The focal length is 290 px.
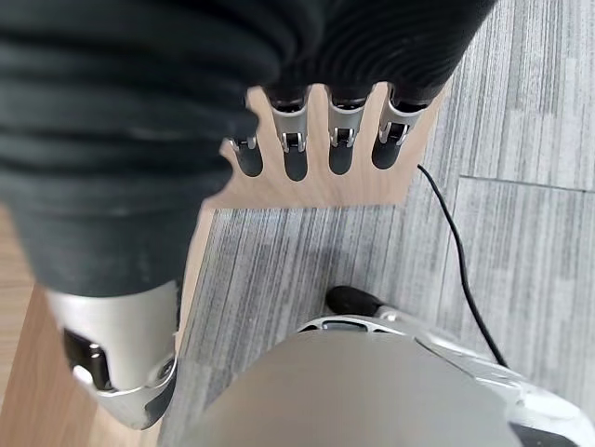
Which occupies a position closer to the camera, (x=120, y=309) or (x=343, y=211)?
(x=120, y=309)

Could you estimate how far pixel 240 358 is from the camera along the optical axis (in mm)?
561

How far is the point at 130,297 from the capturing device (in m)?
0.07

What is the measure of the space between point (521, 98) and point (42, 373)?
1.03 metres

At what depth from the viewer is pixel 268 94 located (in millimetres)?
118

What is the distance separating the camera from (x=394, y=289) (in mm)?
531

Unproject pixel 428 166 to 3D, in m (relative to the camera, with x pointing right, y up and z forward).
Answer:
(0.276, 0.135, 0.556)

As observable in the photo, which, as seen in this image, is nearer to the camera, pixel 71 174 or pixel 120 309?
pixel 71 174

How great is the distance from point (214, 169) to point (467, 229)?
0.57m

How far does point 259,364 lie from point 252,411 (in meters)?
0.04

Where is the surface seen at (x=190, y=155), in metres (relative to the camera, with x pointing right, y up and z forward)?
(-0.020, 0.017, 0.062)

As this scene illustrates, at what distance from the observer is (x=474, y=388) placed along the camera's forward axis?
173 mm

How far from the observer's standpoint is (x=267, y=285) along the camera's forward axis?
573 millimetres

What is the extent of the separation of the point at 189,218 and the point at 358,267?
50.7 cm

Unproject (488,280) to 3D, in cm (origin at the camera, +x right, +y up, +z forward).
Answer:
(35.5, -7.5, 50.5)

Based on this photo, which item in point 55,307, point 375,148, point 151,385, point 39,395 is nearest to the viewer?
point 55,307

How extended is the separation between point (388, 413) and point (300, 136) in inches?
5.55

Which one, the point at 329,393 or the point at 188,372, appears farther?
the point at 188,372

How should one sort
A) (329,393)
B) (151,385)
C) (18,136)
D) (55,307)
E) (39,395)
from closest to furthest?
(18,136)
(55,307)
(151,385)
(329,393)
(39,395)

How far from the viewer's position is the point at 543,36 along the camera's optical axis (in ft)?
1.82

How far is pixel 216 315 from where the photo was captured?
582mm

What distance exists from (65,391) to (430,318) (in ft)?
2.19

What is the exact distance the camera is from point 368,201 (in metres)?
0.55
